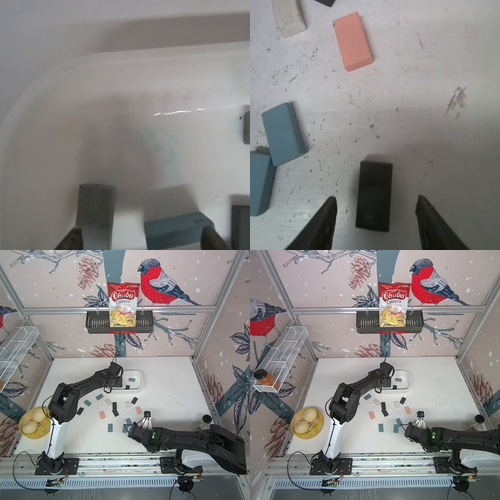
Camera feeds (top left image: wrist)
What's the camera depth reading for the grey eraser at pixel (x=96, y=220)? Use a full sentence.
The estimated depth of the grey eraser at pixel (x=96, y=220) from the camera is 11.8 centimetres.
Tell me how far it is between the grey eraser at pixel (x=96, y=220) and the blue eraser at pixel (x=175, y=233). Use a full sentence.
A string stretched from the grey eraser at pixel (x=96, y=220) to the blue eraser at pixel (x=175, y=233) would measure 5.2 centimetres.
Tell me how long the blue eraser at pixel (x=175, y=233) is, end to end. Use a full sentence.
The span of the blue eraser at pixel (x=175, y=233) along its longest direction is 4.6 centimetres.
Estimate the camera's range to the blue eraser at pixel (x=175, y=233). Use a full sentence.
Along the camera's viewing axis, the blue eraser at pixel (x=175, y=233) is 11.6 centimetres out.
